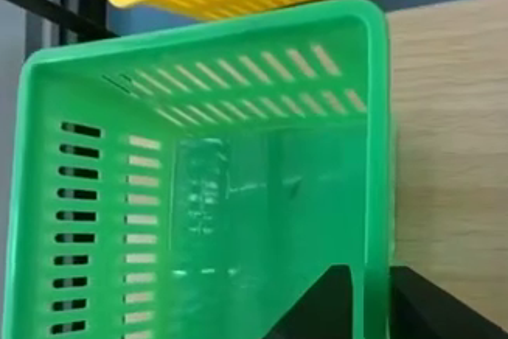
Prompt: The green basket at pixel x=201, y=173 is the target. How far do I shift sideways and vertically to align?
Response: left: 5.6cm, then up: 0.0cm

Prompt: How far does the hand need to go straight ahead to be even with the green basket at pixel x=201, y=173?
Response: 8.3cm

